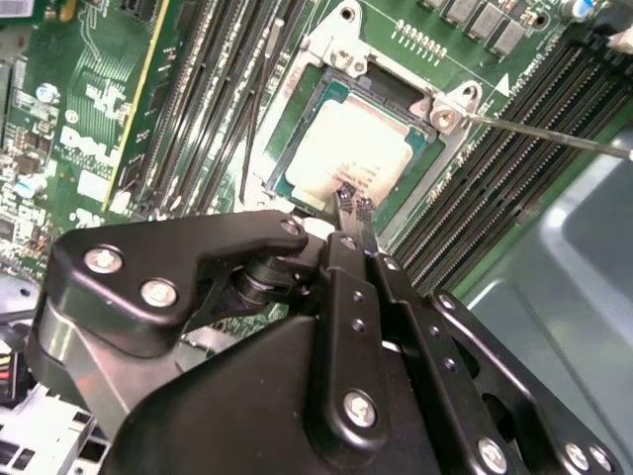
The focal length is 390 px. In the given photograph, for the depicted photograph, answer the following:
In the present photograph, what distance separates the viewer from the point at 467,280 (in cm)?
19.6

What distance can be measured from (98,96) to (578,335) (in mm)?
206

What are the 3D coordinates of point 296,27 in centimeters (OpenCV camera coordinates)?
(-0.7, -7.6, 14.3)

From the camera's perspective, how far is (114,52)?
15.0 centimetres

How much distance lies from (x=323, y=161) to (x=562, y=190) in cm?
10.8

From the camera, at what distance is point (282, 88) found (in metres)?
0.15

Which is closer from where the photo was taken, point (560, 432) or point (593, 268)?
point (560, 432)

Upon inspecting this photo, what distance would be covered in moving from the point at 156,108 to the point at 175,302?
10.5 centimetres

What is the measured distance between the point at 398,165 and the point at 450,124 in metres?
0.03

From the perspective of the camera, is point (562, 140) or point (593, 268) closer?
point (562, 140)

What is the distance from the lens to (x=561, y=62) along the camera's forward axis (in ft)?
0.47

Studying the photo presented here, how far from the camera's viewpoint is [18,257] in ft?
0.66

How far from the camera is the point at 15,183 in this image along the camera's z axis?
7.08 inches

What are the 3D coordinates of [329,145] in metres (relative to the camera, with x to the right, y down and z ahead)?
(0.006, -0.036, 0.158)

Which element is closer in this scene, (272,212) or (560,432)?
(560,432)

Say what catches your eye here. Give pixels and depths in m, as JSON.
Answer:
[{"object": "cpu", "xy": [368, 146], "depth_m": 0.157}]

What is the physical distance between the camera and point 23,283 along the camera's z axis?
0.742ft

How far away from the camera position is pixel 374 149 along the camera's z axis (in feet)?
0.52
